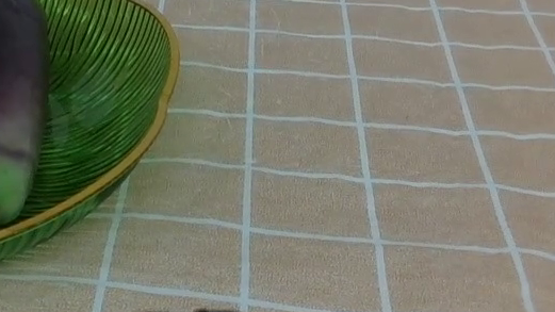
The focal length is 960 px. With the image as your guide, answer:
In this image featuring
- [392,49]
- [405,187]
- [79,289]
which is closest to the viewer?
[79,289]

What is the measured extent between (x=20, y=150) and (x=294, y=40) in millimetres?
188

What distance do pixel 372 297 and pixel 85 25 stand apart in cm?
18.0

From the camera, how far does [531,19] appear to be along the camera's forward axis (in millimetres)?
531

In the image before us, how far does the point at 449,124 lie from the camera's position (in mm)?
440

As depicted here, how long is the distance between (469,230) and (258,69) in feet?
0.45

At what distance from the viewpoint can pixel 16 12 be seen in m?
0.40

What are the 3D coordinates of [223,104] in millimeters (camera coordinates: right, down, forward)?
(-24, -23, 432)

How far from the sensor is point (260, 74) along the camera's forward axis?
460mm

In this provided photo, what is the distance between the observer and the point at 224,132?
0.41m

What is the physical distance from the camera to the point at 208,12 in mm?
508

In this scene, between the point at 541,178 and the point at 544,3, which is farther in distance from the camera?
the point at 544,3

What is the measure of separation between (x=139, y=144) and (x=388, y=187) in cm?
10.5

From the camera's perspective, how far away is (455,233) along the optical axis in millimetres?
376

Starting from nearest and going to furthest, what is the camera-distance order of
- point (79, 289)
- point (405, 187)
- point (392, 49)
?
point (79, 289) < point (405, 187) < point (392, 49)

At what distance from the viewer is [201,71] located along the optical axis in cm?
45.5

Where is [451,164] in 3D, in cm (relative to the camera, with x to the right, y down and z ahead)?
(7.1, 0.3, 41.5)

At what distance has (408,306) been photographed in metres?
0.34

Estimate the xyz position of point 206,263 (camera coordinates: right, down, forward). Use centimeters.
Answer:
(-2.5, 3.8, 34.4)

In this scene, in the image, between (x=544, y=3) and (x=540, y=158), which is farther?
(x=544, y=3)

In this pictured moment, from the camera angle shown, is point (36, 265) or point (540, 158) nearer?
point (36, 265)

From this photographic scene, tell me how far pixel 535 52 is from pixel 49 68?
0.24 m

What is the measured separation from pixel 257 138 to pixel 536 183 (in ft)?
0.37
